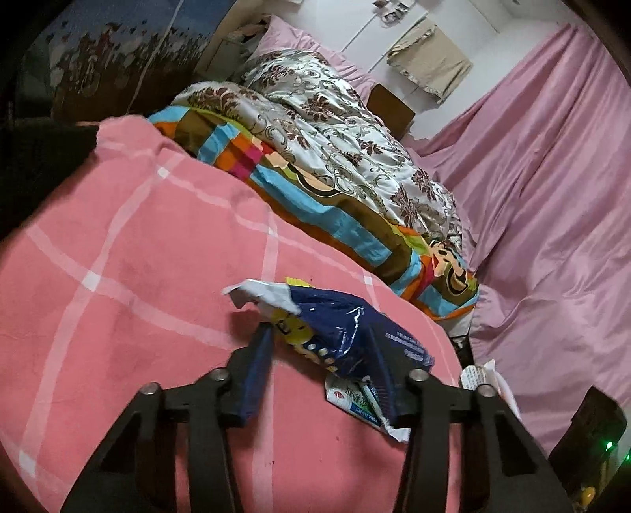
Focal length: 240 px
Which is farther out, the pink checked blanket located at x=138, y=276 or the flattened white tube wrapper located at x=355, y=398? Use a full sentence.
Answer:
Out of the pink checked blanket located at x=138, y=276 and the flattened white tube wrapper located at x=355, y=398, the one further from the camera is the flattened white tube wrapper.
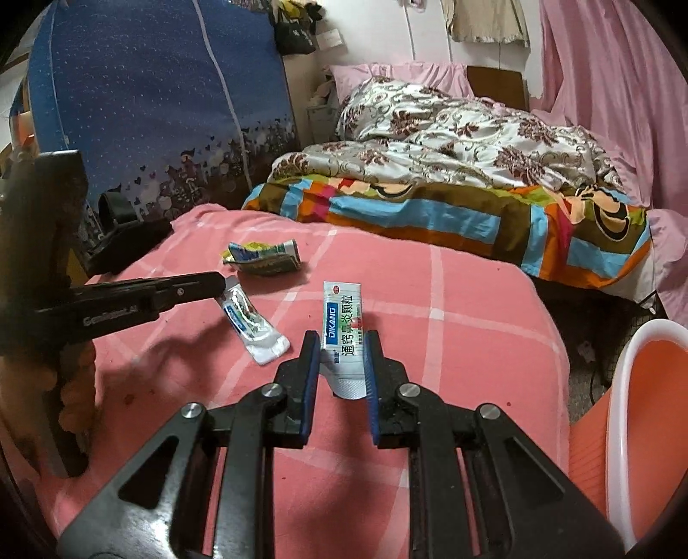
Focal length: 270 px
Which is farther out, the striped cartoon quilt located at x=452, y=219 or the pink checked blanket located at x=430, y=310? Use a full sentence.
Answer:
Out of the striped cartoon quilt located at x=452, y=219 and the pink checked blanket located at x=430, y=310, the one further from the camera is the striped cartoon quilt.
